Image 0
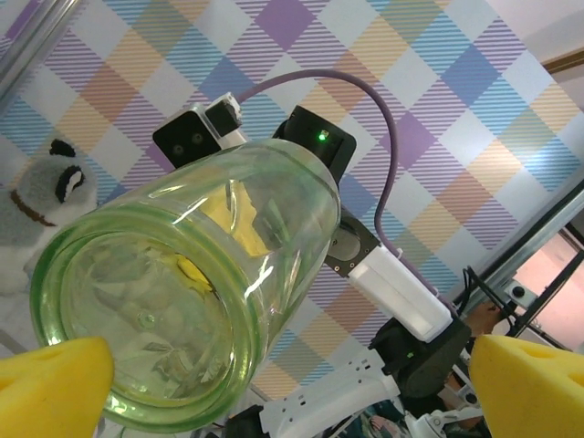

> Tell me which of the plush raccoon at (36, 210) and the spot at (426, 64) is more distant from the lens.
The spot at (426, 64), by depth.
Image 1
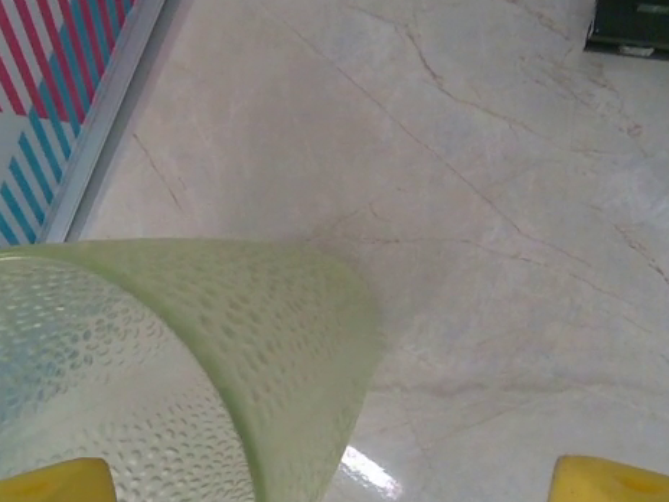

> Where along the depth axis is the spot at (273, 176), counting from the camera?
The spot at (273, 176) sits about 19.5 centimeters away.
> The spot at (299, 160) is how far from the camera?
Roughly 19.2 centimeters from the viewpoint.
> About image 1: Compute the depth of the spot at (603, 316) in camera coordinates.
Roughly 16.7 centimeters from the viewpoint.
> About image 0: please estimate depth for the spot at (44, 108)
Maybe 74.5 centimeters.
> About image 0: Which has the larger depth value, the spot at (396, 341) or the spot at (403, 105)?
The spot at (403, 105) is deeper.
